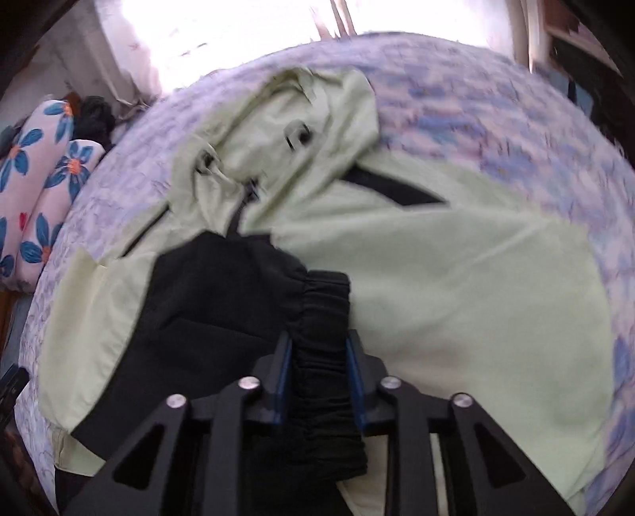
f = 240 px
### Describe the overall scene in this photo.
A pale green and black garment lies spread out on a surface covered with purple and white patterned fabric. A black two-fingered gripper reaches in from the bottom, around a black gathered part of the garment. Bright light comes in from the back, and a pink floral item sits at the left.

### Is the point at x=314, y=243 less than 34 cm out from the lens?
yes

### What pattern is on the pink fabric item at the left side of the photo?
It has large blue flowers with orange centres.

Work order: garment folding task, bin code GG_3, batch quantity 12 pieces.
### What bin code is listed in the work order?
The bin code listed is GG_3.

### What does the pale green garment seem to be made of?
Thin woven fabric

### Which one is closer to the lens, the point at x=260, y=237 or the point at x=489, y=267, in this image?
the point at x=489, y=267

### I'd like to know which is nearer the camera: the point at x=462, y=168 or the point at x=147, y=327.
the point at x=147, y=327

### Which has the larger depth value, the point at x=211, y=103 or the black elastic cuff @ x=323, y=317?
the point at x=211, y=103

